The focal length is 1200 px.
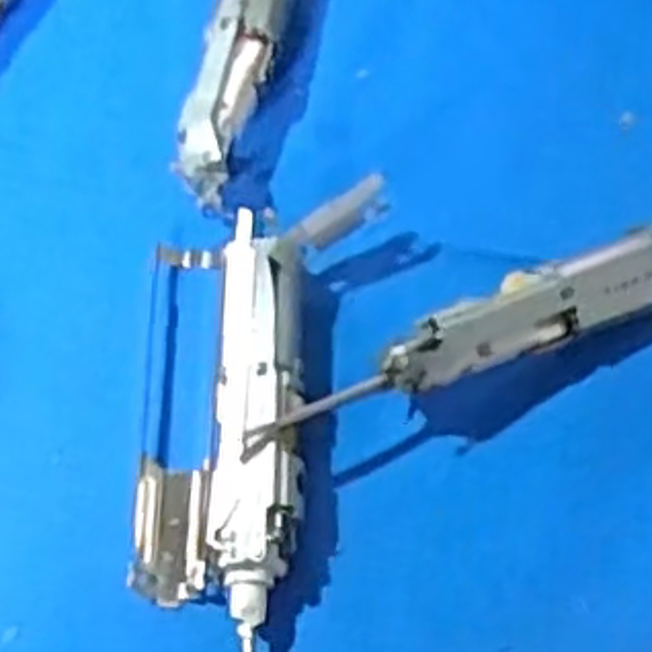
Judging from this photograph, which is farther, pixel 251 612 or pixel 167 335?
pixel 167 335

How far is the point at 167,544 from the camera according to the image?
287mm

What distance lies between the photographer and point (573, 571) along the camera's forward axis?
0.933 ft

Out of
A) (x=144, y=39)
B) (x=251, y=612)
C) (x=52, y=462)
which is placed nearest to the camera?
(x=251, y=612)

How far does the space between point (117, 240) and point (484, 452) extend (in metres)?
0.11

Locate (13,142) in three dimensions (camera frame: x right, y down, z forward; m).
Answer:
(-0.085, -0.049, 0.344)

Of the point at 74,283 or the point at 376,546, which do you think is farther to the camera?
the point at 74,283

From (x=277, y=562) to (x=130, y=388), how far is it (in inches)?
2.38

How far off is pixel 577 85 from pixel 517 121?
21 millimetres

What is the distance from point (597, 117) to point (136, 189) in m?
0.13

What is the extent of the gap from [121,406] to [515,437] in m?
0.10

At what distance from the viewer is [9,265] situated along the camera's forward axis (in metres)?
0.33

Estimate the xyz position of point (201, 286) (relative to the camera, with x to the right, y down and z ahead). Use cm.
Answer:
(-3.2, -1.0, 32.0)

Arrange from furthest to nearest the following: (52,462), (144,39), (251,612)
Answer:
(144,39), (52,462), (251,612)

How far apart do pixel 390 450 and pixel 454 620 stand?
4.6 cm

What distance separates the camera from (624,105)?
1.112 feet

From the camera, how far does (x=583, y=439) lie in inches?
11.64

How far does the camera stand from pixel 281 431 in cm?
28.3

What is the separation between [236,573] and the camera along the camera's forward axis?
273mm

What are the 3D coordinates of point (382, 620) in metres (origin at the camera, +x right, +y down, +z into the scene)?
(0.013, 0.070, 0.280)

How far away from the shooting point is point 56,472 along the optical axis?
0.983ft

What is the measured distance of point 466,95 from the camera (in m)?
0.34

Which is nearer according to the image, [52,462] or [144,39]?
[52,462]
